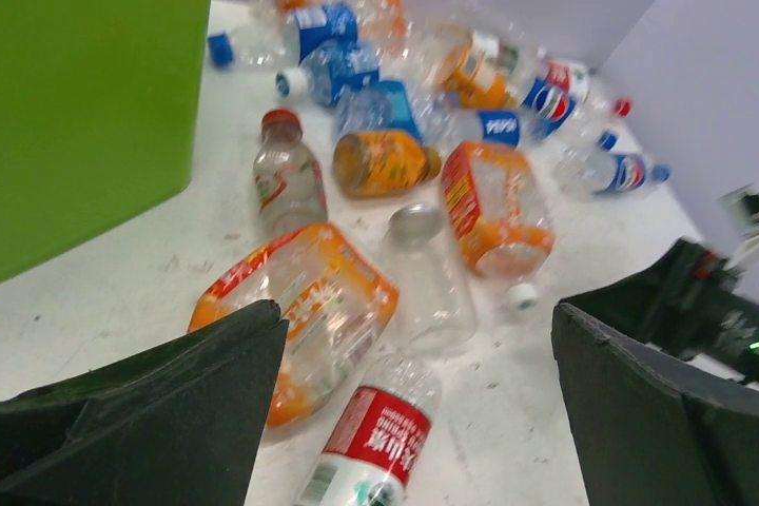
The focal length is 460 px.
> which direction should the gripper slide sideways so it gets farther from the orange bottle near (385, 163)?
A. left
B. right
B.
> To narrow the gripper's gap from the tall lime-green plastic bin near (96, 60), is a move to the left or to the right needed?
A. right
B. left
B.
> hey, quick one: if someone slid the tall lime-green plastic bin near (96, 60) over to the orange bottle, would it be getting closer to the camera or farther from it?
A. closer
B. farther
B.
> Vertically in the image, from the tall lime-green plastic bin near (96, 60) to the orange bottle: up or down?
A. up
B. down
B.
